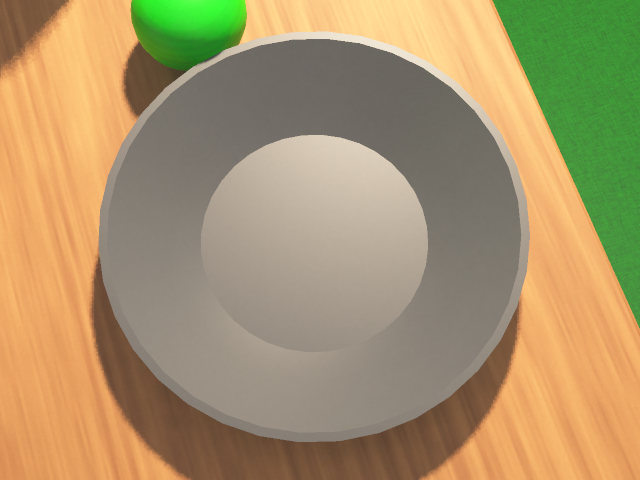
1. Let me know the depth of the plate at [314, 236]. Answer in a sentence.
It's 33.3 cm away.
2. depth of point [403, 241]
Tell me briefly.
Maybe 33.2 cm.
3. Can you tell how far point [258, 9] is from the camera? Answer in a sentence.
The camera is 36.5 cm from point [258, 9].
4. Is point [443, 179] in excess of 15 cm from the lens?
Yes.
5. Is point [441, 271] at less than 18 cm from the camera?
No.
6. Is point [154, 438] more distant from the camera than 14 cm?
Yes.
